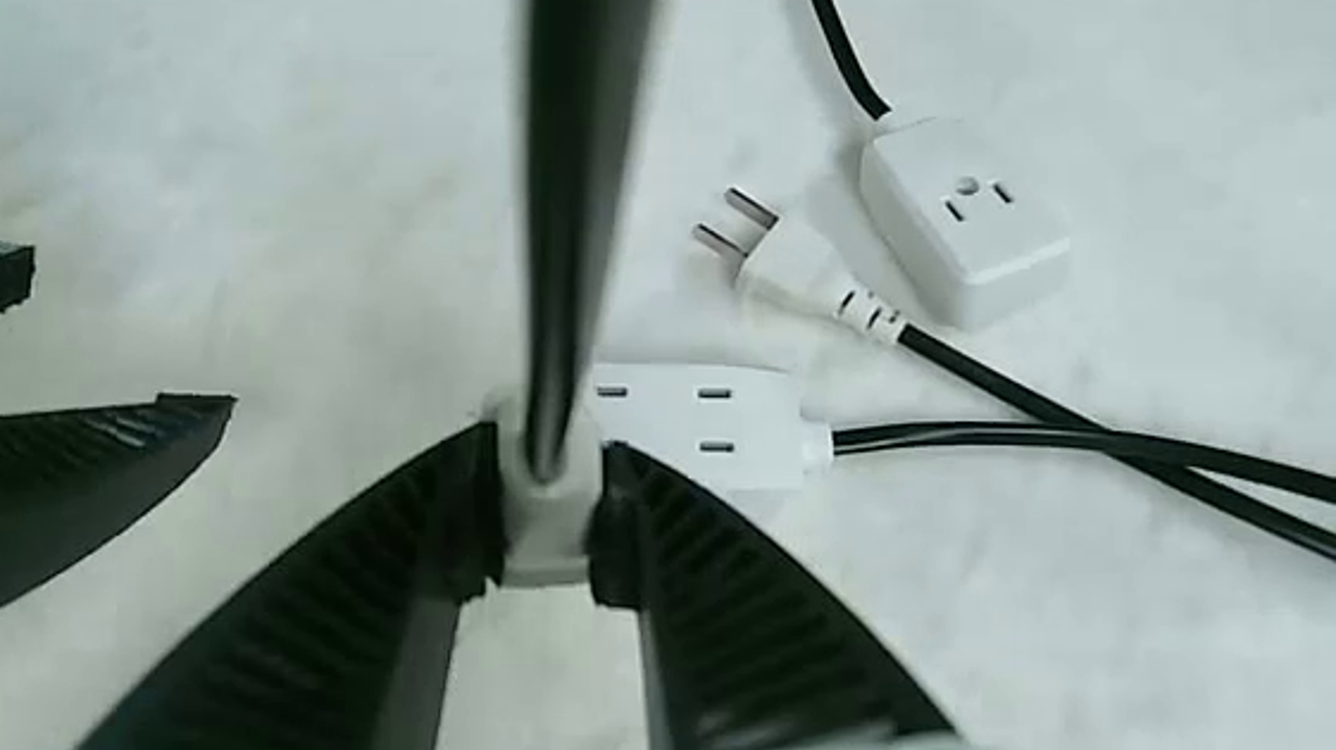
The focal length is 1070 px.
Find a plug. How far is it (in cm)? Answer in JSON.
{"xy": [984, 248], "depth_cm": 23.4}
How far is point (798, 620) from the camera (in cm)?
9.7
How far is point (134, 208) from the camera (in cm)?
27.7
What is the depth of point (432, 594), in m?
0.10
